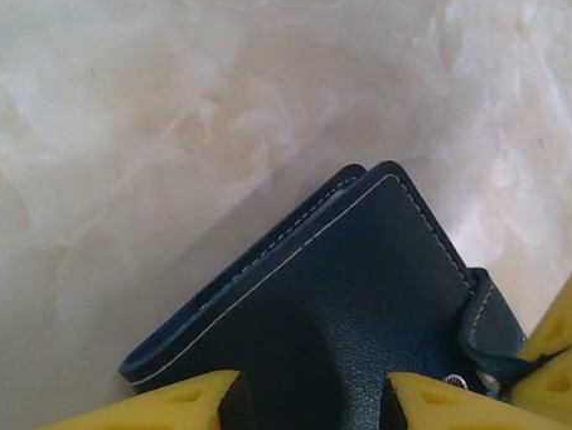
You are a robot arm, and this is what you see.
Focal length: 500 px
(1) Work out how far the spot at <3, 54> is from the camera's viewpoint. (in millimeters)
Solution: 96 millimeters
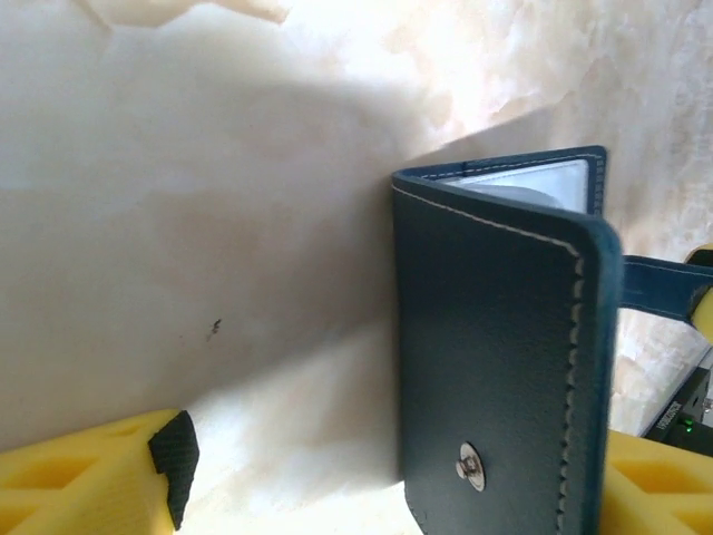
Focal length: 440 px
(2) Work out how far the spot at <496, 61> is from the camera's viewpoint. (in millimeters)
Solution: 140 millimeters
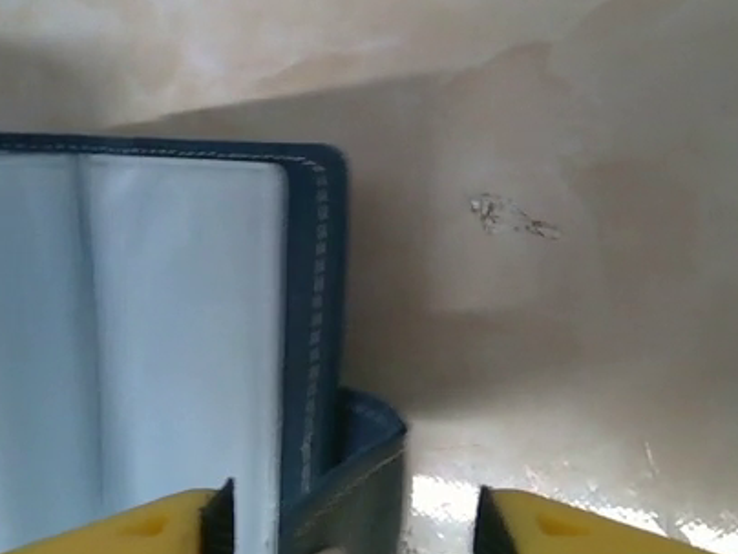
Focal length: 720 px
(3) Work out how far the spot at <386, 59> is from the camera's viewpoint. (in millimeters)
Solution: 135 millimeters
